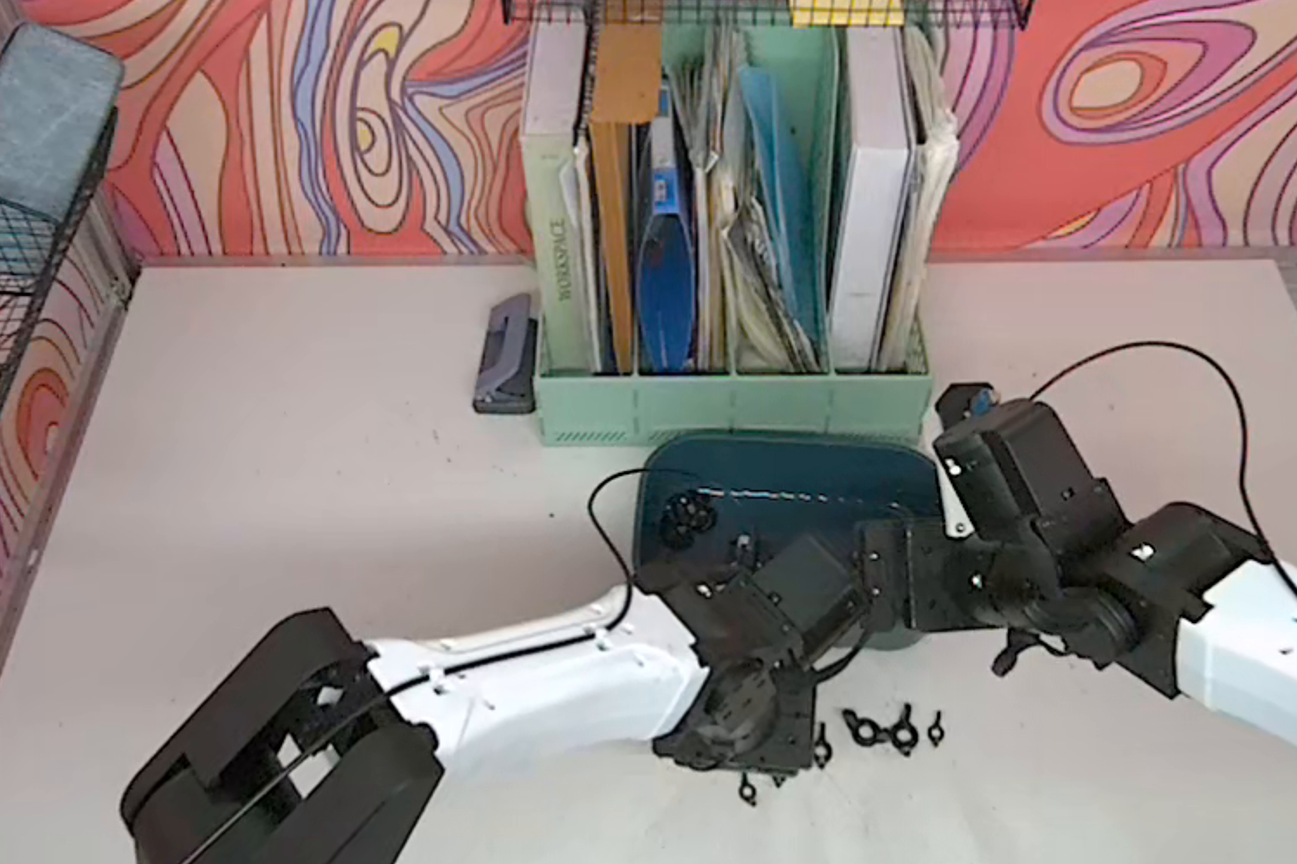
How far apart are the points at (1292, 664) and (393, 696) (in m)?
0.37
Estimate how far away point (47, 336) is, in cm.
114.7
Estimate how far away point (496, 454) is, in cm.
109.4
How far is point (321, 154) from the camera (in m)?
1.17
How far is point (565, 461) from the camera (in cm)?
108.2
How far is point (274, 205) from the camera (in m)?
1.22
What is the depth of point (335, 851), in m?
0.46
